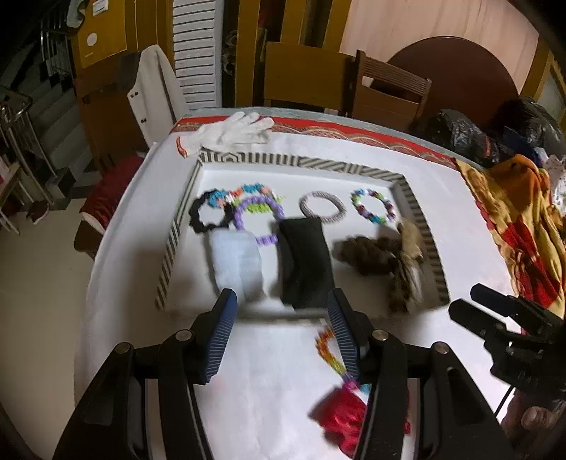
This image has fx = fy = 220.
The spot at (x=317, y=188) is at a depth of 31.9 cm.
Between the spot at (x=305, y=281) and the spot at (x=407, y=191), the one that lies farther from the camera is the spot at (x=407, y=191).
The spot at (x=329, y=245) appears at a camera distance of 26.9 cm.
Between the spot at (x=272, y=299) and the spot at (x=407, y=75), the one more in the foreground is the spot at (x=272, y=299).
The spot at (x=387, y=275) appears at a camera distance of 25.4 cm.
